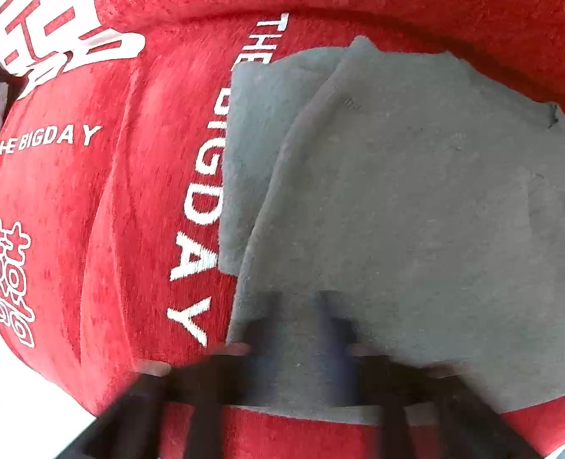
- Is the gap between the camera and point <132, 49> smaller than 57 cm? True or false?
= true
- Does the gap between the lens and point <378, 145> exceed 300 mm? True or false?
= false
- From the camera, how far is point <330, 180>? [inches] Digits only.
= 6.1
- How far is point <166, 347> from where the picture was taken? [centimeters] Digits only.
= 17.0
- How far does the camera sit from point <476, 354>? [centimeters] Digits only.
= 11.2
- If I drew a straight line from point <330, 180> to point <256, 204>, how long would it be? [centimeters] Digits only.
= 4.7
